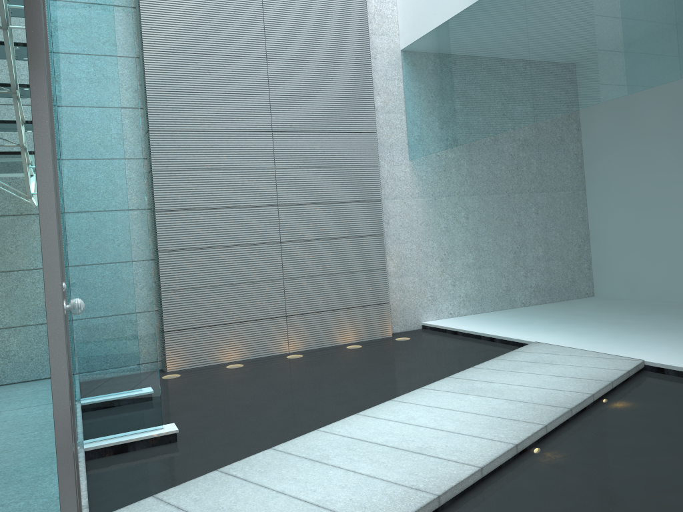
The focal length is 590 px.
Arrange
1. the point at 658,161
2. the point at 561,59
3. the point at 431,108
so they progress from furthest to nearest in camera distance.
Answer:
the point at 658,161
the point at 431,108
the point at 561,59

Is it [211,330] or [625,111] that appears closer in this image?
[211,330]

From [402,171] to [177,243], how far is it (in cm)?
227

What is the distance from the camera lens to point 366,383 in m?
3.70

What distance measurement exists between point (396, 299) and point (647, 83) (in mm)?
2944

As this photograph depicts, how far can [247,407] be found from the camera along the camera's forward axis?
335cm

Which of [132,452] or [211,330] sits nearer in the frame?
[132,452]

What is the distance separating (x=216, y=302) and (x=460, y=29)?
2990 mm

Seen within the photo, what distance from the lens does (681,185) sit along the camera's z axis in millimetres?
5647

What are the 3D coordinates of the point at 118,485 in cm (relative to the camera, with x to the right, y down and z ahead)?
(-89, 99, 236)

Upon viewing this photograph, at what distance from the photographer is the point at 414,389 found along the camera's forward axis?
3.47 meters

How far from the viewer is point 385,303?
534cm

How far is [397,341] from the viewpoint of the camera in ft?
16.8

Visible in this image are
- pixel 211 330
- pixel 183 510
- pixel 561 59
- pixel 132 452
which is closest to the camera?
pixel 183 510

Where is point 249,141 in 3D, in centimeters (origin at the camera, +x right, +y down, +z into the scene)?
(-76, -78, 488)

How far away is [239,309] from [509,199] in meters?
3.13

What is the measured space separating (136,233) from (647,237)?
5.18 meters

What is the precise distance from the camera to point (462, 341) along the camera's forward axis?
192 inches

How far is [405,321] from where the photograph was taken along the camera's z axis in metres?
5.64

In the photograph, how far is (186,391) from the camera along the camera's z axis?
3854mm

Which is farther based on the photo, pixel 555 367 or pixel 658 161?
pixel 658 161

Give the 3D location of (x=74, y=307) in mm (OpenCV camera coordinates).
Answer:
(-792, 214, 1752)

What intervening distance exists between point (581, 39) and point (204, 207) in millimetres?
2965
